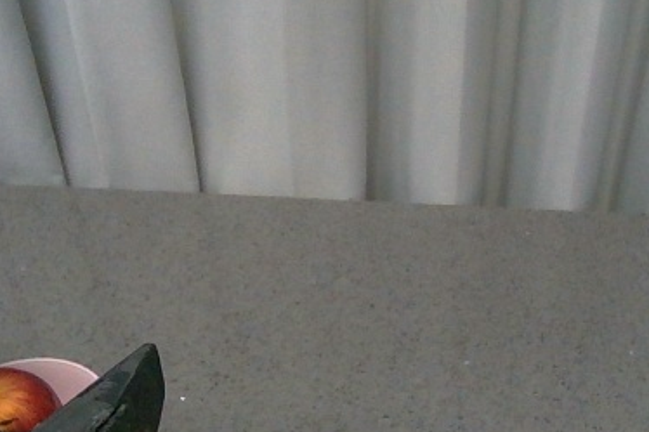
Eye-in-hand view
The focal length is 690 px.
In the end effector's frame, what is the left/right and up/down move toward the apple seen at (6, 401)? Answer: 20.4 cm left, then 20.2 cm down
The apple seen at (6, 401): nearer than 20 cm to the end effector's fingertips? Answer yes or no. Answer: no
